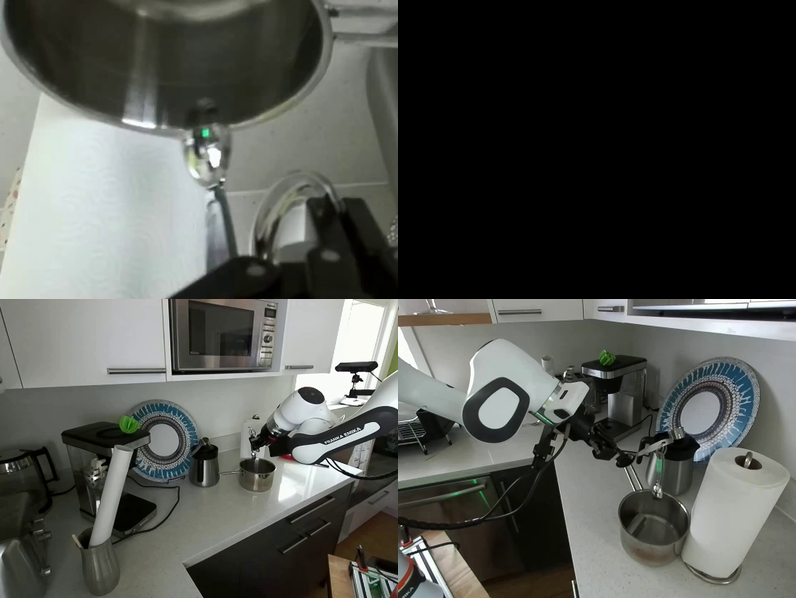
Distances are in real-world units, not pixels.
Between pixel (70, 297) and pixel (52, 161), what's the distance? Roughly is fine.

9 centimetres

How far into the scene is pixel (7, 182), counting from the camera? Roughly is fine.

72 centimetres

More than 72 centimetres between the camera and pixel (379, 89)? (Y/N)

N

Does pixel (344, 150) lie beyond 30 centimetres of the camera? (Y/N)

Y

Pixel (70, 297) — depth? Roughly is fine.

29 centimetres

What is the depth value of pixel (52, 161)? Roughly is fine.

33 centimetres

i need the depth for pixel (74, 164)
Roughly is fine.

33 centimetres

From this vantage point, how far off is pixel (285, 41)? Roughly is fine.

32 centimetres

